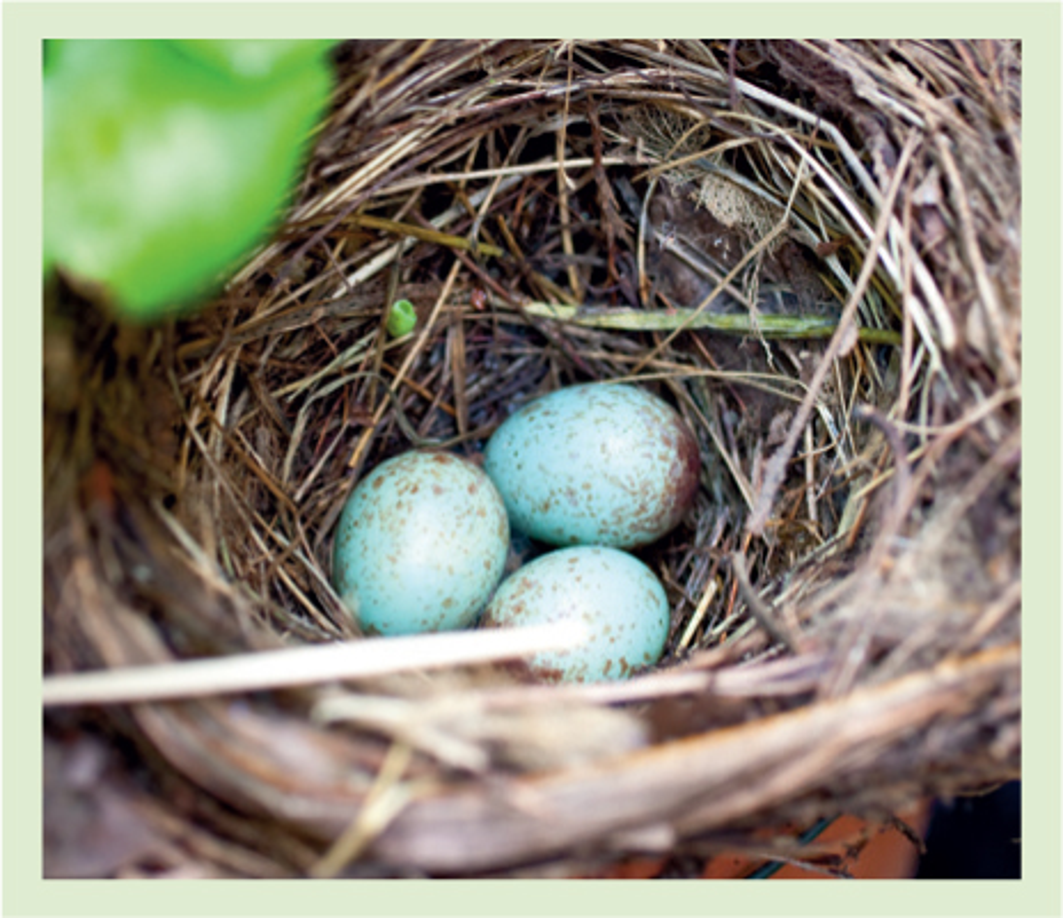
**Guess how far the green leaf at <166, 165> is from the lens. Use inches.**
5 inches.

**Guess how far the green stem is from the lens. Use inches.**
7 inches.

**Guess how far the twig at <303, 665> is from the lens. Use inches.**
5 inches.

